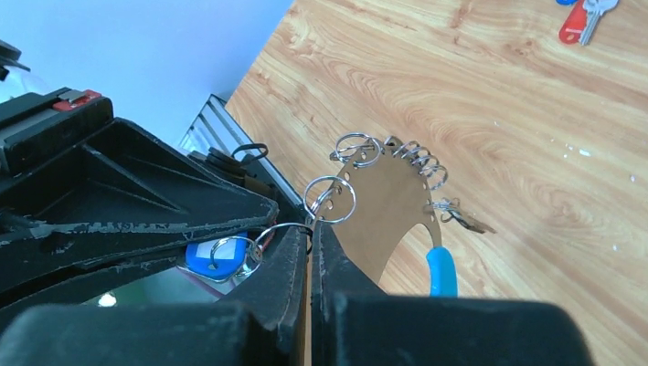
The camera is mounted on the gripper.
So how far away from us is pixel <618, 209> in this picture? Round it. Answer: 30 cm.
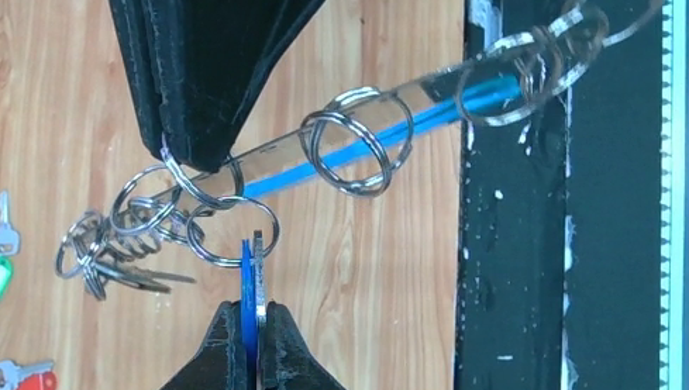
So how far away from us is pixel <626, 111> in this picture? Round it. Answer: 42 cm.
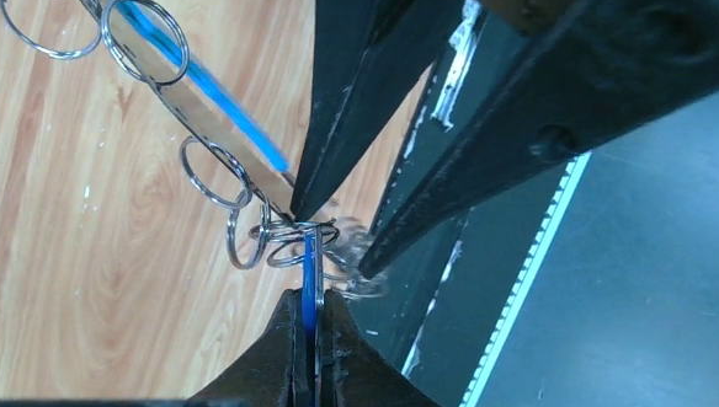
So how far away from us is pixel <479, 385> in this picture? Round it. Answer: 43 cm.
